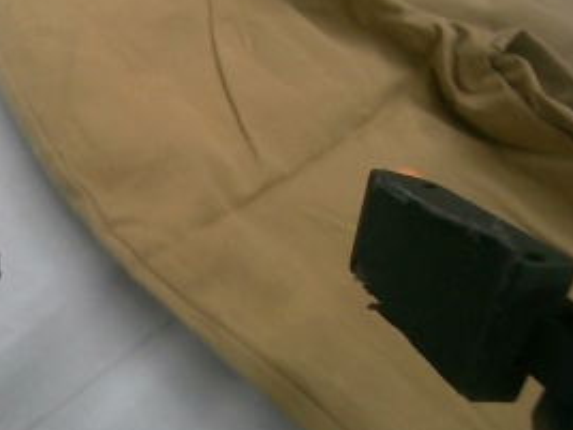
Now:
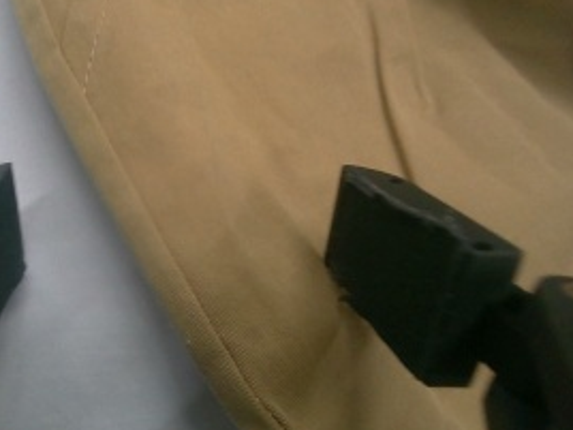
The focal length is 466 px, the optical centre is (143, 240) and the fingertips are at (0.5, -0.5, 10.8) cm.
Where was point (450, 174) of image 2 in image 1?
[256, 85]
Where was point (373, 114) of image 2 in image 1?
[205, 52]
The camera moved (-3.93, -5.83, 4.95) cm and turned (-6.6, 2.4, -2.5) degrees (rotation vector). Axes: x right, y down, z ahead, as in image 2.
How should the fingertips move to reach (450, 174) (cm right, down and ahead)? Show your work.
In image 1: (256, 85)
Lens distortion: small
With the camera's turn undone = (256, 85) rotated by (6.6, -2.4, 2.5) degrees = (248, 30)
Disparity in x = 248 − 450 = -202 px
Pixels from centre = 248 − 143 = 105 px
Depth = (focal length × move right − pixels from centre × move ahead) / disparity = (466 × (-3.93) − 105 × 4.95) / (-202) = (-1831.38 − 519.75) / (-202) = -2351.13 / (-202) = 11.6 cm
Right of the camera = (x − centre x) × depth / focal length = (450 − 143) × 11.6 / 466 = 7.6 cm
Down from the camera = (y − centre y) × depth / focal length = (174 − 240) × 11.6 / 466 = -1.6 cm
From the fingertips = (right, down, depth) − fingertips = (7.6, -1.6, 11.6) − (0.5, -0.5, 10.8) = (7.1, -1.1, 0.8) cm
Would the fingertips close on that exact spot? no
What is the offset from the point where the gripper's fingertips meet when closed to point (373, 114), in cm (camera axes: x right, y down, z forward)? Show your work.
In image 1: (205, 52)
Lens distortion: small
With the camera's turn undone = (205, 52) rotated by (6.6, -2.4, 2.5) degrees = (198, -10)
Disparity in x = 198 − 373 = -175 px
Pixels from centre = 198 − 143 = 55 px
Depth = (focal length × move right − pixels from centre × move ahead) / disparity = (466 × (-3.93) − 55 × 4.95) / (-175) = (-1831.38 − 272.25) / (-175) = -2103.63 / (-175) = 12.0 cm
Right of the camera = (x − centre x) × depth / focal length = (373 − 143) × 12.0 / 466 = 5.9 cm
Down from the camera = (y − centre y) × depth / focal length = (114 − 240) × 12.0 / 466 = -3.2 cm
From the fingertips = (right, down, depth) − fingertips = (5.9, -3.2, 12.0) − (0.5, -0.5, 10.8) = (5.4, -2.7, 1.2) cm
Would the fingertips close on that exact spot? no
